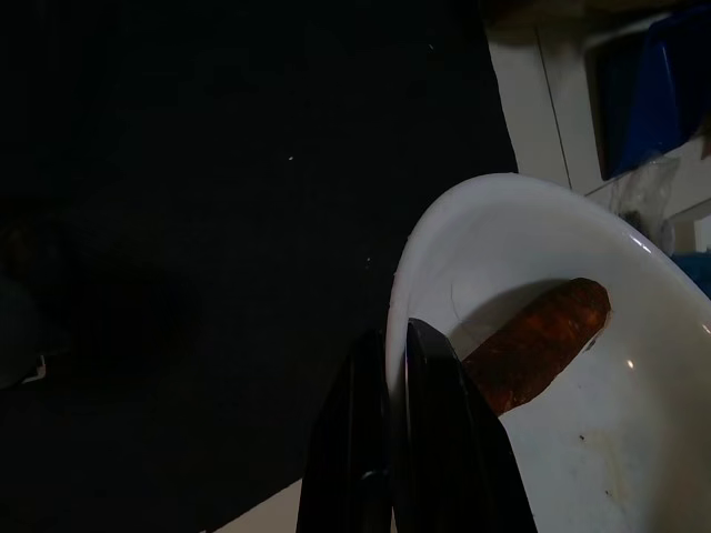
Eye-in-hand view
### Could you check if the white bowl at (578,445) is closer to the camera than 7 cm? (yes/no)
No

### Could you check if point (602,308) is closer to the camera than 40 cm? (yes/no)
Yes

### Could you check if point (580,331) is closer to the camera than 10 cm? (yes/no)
No

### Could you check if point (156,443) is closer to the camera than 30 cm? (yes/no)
No

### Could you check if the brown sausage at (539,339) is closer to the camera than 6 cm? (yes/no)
No

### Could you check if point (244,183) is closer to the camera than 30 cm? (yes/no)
No

